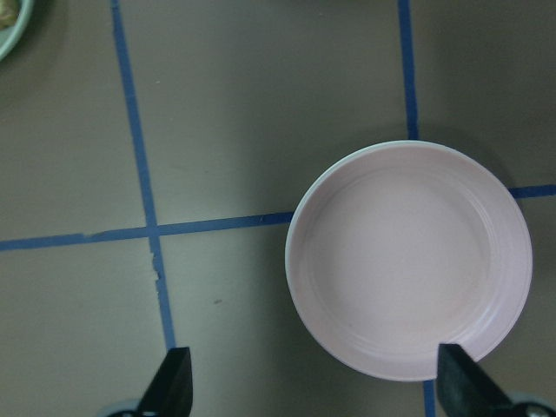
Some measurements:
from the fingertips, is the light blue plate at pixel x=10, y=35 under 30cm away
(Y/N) N
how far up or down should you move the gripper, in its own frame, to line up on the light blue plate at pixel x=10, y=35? 19.2cm up
